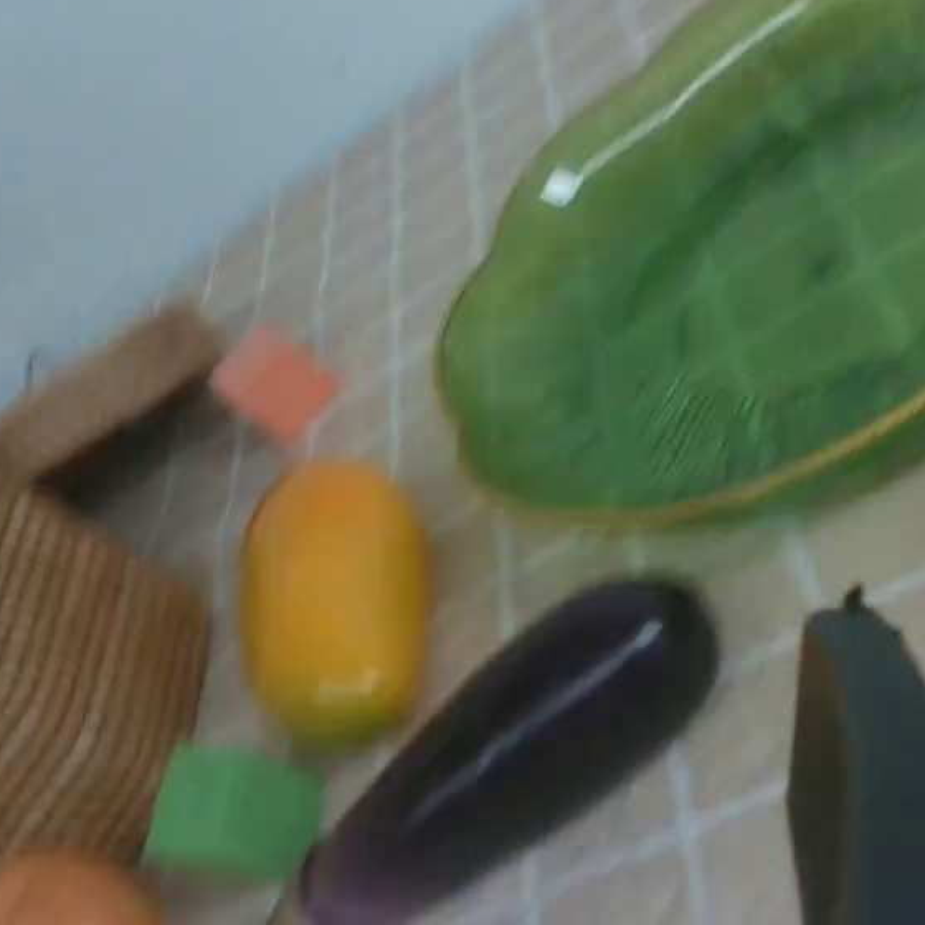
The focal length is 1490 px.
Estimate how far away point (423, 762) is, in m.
0.374
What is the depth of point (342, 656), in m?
0.431
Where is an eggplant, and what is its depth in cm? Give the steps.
Location: (521, 729)
Endpoints: (449, 697), (559, 829)
Size in pixels = √((559 − 449)² + (829 − 697)²) = 172 px
Real size ≈ 4.2 cm
Depth = focal length × real size / size in pixels = 1490 × 4.2 / 172 = 36.4 cm
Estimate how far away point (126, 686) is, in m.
0.507
